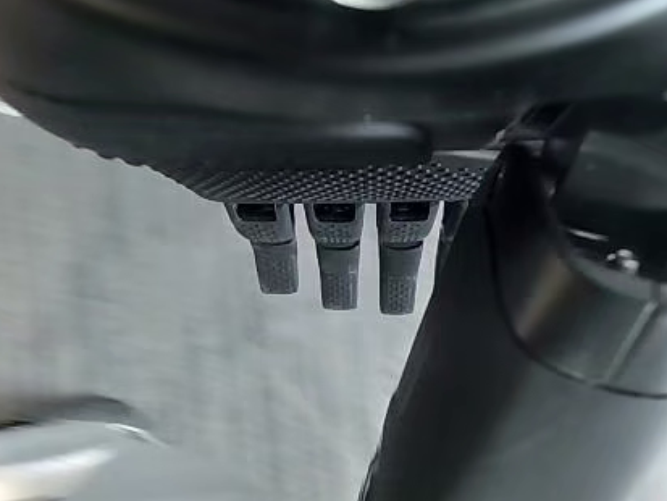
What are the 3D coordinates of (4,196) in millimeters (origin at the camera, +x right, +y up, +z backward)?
(-375, 60, -602)

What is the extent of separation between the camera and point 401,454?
0.258ft

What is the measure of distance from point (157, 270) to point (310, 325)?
0.197 meters

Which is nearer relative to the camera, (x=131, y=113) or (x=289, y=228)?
(x=131, y=113)

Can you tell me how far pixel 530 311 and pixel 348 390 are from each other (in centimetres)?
59.1

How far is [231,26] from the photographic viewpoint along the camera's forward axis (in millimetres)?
54

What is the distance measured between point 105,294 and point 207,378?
15.4cm

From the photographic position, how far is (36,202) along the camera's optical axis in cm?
60.5

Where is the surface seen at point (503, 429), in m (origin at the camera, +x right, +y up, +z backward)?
(0.023, -0.024, -0.062)

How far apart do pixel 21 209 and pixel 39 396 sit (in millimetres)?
216

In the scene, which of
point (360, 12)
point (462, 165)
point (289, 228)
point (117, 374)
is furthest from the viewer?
point (117, 374)

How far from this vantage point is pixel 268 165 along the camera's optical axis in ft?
0.241

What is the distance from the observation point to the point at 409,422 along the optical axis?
77 mm

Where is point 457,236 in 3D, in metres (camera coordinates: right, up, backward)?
(0.018, 0.002, -0.069)

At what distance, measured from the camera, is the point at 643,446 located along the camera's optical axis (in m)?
0.061

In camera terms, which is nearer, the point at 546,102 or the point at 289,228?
the point at 546,102

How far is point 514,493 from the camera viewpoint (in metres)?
0.066

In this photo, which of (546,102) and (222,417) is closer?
(546,102)

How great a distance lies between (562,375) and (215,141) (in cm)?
5.2

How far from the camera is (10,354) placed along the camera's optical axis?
1.910 feet

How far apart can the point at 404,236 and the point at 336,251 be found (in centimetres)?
2.7

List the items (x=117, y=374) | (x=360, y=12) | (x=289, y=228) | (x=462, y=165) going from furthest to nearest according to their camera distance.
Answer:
(x=117, y=374), (x=289, y=228), (x=462, y=165), (x=360, y=12)

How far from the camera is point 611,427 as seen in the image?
0.190 feet
